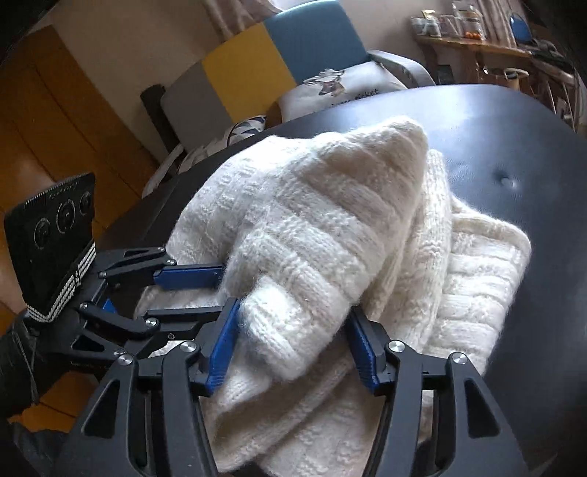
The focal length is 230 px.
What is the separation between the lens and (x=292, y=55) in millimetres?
772

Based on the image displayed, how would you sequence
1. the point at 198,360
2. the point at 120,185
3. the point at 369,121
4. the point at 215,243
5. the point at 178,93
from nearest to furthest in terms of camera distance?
1. the point at 198,360
2. the point at 215,243
3. the point at 369,121
4. the point at 178,93
5. the point at 120,185

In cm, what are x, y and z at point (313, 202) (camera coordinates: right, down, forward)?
(1.1, -2.0, 10.9)

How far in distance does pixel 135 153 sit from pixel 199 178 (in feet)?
4.577

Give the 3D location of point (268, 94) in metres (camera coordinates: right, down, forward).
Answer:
(-0.104, -0.730, 0.917)

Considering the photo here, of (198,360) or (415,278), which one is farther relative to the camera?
(415,278)

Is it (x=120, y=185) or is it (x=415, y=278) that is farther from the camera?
(x=120, y=185)

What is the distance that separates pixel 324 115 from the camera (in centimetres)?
40.1

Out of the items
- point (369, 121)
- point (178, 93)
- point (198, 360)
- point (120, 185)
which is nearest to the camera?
point (198, 360)

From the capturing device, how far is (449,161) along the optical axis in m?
0.193

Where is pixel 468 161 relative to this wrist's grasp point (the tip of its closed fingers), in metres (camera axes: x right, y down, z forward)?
(0.198, -0.128, 0.050)

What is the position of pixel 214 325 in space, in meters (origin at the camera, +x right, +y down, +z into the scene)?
(-0.032, 0.034, 0.087)

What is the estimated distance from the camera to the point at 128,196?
1.303 metres

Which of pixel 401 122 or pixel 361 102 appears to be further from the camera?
pixel 361 102

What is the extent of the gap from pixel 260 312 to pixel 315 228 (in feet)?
0.149

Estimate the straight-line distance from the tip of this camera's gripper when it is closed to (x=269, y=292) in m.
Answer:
0.035

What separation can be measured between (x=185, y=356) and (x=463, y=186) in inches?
9.90

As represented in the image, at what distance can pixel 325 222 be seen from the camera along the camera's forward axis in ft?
0.339

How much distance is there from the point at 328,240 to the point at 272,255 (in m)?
0.027

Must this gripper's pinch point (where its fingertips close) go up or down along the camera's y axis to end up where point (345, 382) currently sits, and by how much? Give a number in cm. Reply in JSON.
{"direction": "down", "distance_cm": 4.0}

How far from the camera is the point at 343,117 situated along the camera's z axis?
359mm

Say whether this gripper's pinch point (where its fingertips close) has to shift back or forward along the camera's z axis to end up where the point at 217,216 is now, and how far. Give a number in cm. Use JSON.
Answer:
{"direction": "forward", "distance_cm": 2.7}

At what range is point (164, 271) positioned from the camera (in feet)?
0.428

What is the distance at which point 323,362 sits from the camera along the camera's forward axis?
0.104 meters

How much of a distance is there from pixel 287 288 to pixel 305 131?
1.223ft

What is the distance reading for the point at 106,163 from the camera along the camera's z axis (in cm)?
111.5

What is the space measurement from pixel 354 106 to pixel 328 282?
41.8cm
